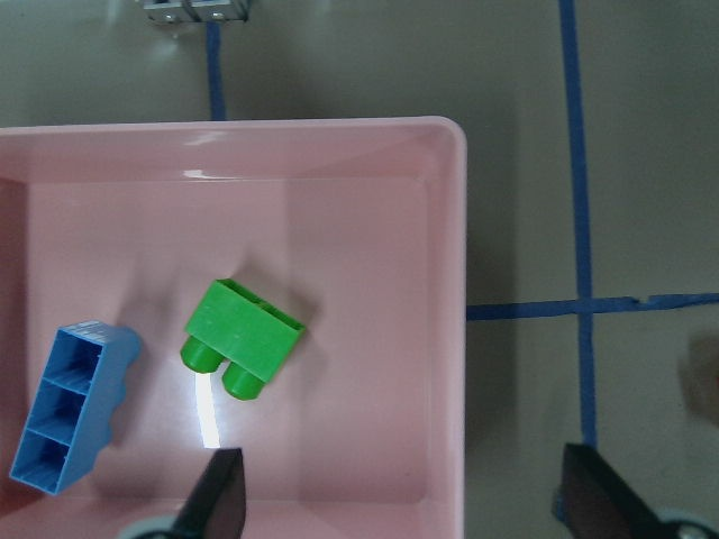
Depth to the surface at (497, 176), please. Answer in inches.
I'd estimate 13.7 in.
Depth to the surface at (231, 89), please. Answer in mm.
355 mm from the camera.
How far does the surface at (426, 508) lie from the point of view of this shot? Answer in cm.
The depth is 34.1 cm.
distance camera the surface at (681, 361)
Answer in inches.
Somewhere near 13.5 in.
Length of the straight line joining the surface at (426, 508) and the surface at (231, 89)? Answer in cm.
I get 31.0 cm.
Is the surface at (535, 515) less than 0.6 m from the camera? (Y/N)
Y
